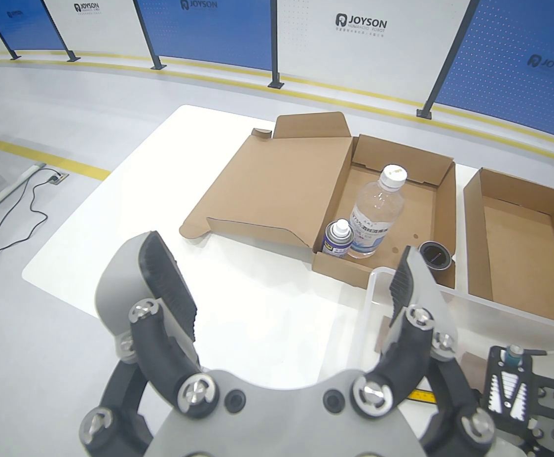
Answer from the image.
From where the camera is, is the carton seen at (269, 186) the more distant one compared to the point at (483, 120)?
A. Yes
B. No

B. No

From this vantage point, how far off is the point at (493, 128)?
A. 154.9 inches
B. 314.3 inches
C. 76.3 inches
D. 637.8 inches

C. 76.3 inches

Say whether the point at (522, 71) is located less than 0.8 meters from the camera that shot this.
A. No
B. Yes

A. No

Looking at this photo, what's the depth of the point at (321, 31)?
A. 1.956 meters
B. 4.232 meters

A. 1.956 meters

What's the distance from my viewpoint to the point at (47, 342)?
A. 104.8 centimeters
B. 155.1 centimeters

A. 104.8 centimeters

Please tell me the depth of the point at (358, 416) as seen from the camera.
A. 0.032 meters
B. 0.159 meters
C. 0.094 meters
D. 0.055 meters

D. 0.055 meters

